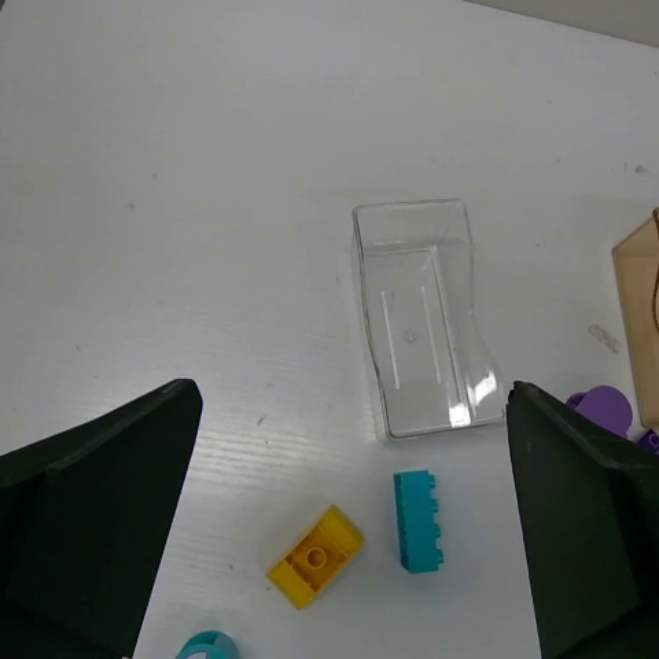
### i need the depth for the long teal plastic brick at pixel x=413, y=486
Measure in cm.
35.4

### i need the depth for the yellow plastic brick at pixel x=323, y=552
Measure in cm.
34.2

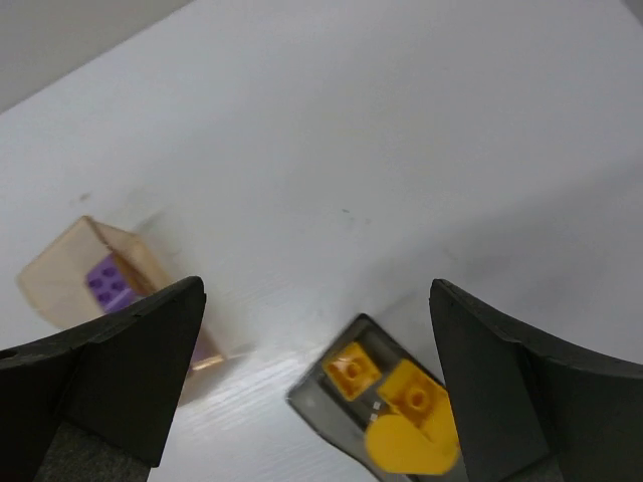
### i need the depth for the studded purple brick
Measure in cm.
33.8

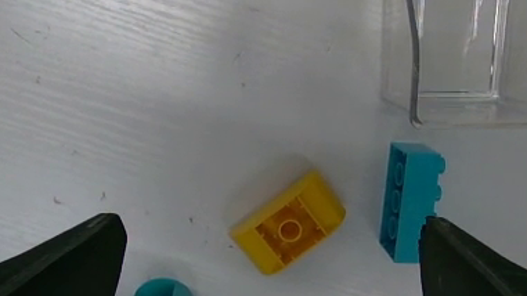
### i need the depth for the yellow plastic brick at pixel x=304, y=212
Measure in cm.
30.3

